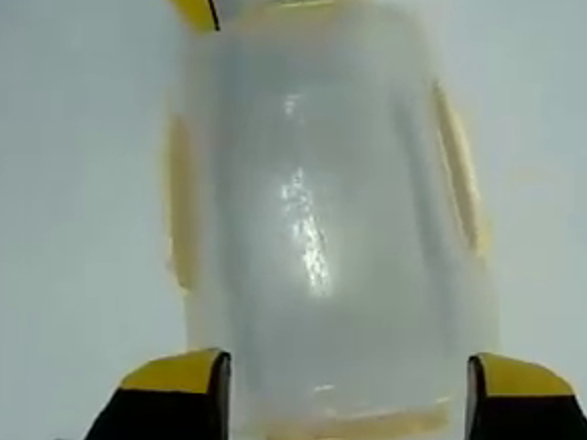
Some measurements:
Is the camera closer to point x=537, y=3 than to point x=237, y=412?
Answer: No.
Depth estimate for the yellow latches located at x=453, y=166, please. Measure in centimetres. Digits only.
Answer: 22.5
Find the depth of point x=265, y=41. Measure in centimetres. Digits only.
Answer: 25.3
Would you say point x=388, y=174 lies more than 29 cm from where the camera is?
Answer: No.
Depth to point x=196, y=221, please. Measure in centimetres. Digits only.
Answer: 23.2
